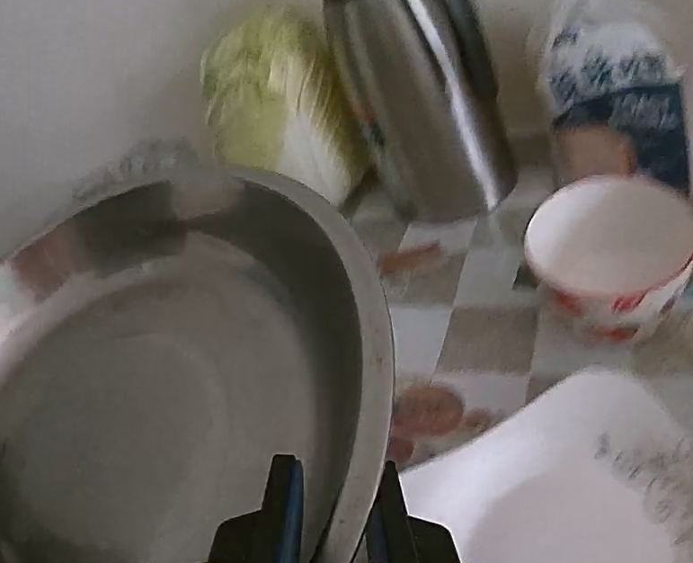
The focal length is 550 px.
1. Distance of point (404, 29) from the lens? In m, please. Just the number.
0.398
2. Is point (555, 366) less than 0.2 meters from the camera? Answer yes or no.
No
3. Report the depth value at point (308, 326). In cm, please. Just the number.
17.8
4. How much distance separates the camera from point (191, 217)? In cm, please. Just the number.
21.8
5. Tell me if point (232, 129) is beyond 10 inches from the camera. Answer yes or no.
Yes
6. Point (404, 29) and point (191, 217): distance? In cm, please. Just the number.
27.1
